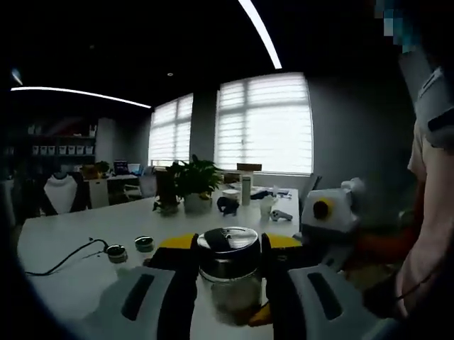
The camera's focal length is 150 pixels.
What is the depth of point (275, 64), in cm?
176.7
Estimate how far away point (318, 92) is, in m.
1.803
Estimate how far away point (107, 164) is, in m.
2.274
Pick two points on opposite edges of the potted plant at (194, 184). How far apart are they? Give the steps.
Actual span: about 32.0 cm
Edges: (176, 192), (220, 175)
Span in the image = sqrt((220 - 176)^2 + (192 - 175)^2) = 47 px
